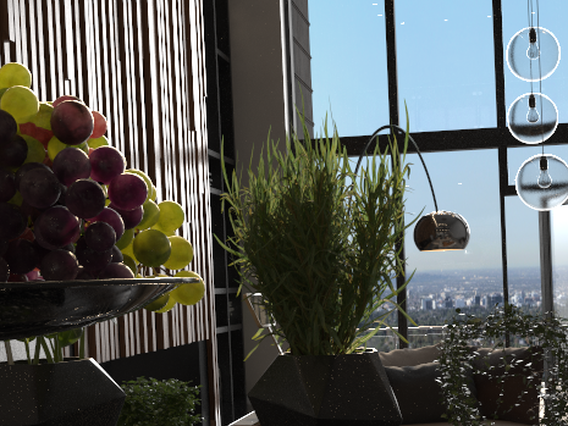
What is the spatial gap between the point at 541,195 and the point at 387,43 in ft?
14.7

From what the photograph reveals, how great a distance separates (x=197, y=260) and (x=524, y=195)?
113 inches

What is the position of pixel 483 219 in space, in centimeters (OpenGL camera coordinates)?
(161, -5, -859)

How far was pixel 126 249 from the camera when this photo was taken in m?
0.77

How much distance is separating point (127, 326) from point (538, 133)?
225 centimetres

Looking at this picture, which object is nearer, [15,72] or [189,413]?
[15,72]

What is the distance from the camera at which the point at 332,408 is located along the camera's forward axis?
2.99 ft

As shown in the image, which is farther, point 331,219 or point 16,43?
point 16,43

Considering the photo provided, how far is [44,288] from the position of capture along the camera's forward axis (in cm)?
55

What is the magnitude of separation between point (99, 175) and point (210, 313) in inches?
256

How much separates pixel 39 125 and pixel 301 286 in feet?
1.11

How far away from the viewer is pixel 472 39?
28.5 ft

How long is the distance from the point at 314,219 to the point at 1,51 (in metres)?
3.67

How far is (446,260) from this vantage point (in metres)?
8.63

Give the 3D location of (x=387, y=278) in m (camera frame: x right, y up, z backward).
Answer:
(0.09, -0.06, -0.93)

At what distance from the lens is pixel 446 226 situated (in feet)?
19.1

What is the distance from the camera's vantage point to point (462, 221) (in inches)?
232

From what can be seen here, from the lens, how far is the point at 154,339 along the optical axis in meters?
5.85

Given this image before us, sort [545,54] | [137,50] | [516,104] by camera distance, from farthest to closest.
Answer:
1. [137,50]
2. [516,104]
3. [545,54]

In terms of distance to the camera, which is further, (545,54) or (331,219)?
(545,54)

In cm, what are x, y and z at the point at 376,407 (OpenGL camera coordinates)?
(8, -17, -92)

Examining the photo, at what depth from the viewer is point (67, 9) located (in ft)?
16.3

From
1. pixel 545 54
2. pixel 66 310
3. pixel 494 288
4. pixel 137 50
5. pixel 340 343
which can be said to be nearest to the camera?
pixel 66 310
